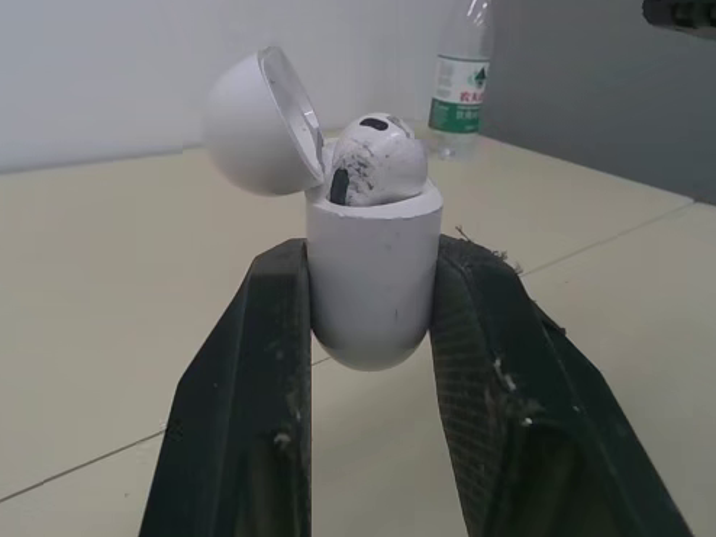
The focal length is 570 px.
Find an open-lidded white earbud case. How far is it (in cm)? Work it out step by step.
Location: (374, 205)
Edge pixels: (258, 52), (423, 334)
Size in the image = sqrt((423 - 258)**2 + (334 - 52)**2) = 327 px
Actual size ~ 4.8 cm
Distance = focal length * actual size / size in the image = 570 * 4.8 / 327 = 8.4 cm
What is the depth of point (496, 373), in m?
0.06
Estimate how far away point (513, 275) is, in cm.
8.0
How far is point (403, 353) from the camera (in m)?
0.09
